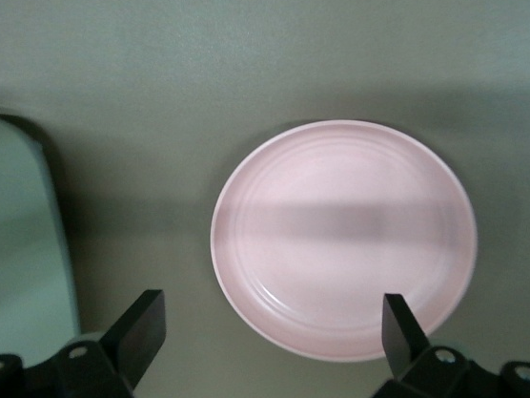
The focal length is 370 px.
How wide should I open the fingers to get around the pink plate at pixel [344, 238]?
The pink plate at pixel [344, 238]: about 20.5 centimeters.
